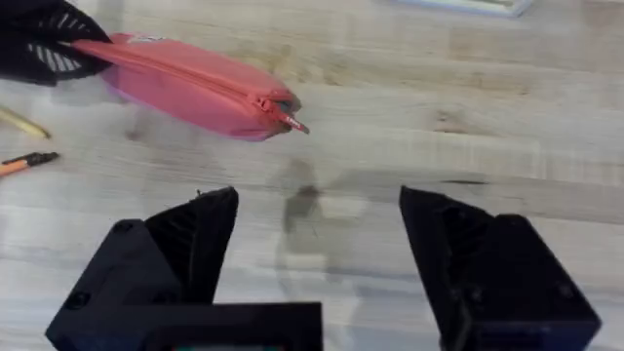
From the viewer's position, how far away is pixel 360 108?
0.43 m

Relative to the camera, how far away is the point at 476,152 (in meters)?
0.43

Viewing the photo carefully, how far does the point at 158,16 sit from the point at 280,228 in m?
0.30

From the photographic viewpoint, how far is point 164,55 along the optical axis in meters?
0.35

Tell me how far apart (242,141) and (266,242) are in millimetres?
125

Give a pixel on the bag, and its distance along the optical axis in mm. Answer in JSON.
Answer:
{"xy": [190, 83], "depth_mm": 351}

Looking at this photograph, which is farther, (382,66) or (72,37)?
(382,66)

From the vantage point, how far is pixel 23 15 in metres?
0.31

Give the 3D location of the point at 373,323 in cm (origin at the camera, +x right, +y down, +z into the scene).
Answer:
(6.7, 17.9, 41.8)

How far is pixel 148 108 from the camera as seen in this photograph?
0.44m

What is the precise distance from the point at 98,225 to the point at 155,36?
0.793 feet

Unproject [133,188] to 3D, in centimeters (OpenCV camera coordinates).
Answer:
(-22.2, 2.2, 43.1)

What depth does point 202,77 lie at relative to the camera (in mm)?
348

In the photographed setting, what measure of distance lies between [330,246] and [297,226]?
0.04m

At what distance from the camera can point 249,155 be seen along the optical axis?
43.2 cm

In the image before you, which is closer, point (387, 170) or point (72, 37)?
point (72, 37)

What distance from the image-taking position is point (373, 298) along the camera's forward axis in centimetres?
42.0
